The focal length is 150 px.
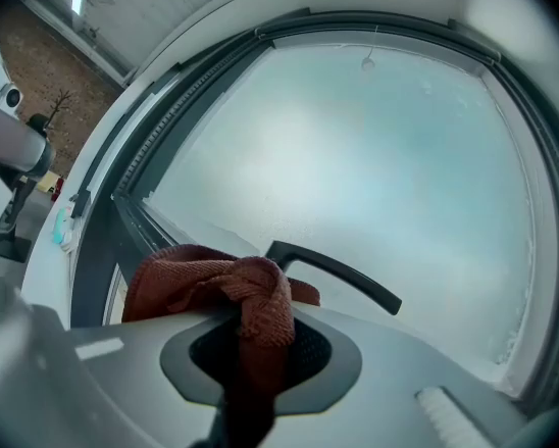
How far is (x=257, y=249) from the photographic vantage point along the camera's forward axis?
0.620 ft

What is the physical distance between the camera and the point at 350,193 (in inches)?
7.06

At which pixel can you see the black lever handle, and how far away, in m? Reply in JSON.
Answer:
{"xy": [340, 275], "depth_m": 0.120}

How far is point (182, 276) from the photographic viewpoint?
0.262 feet

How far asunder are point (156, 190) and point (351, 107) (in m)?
0.467

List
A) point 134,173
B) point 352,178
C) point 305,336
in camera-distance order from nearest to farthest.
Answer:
point 305,336
point 352,178
point 134,173

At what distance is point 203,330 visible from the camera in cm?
6.0

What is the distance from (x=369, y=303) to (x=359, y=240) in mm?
67

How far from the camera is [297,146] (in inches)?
8.88

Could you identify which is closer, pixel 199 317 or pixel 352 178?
pixel 199 317

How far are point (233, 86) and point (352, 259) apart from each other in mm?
565

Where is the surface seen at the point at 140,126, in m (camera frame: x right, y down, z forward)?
(-0.342, -0.249, 0.258)

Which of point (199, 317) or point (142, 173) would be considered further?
point (142, 173)

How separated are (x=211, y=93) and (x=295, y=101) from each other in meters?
0.271

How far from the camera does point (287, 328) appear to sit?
2.73 inches

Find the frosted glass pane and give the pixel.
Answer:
[368, 154]

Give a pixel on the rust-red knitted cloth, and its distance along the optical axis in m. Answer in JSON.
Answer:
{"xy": [231, 285], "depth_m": 0.079}

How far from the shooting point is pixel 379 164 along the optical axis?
0.587 feet

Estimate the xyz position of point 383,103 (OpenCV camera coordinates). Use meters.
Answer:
(0.188, -0.213, 0.208)

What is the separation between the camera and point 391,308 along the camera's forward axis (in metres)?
0.094
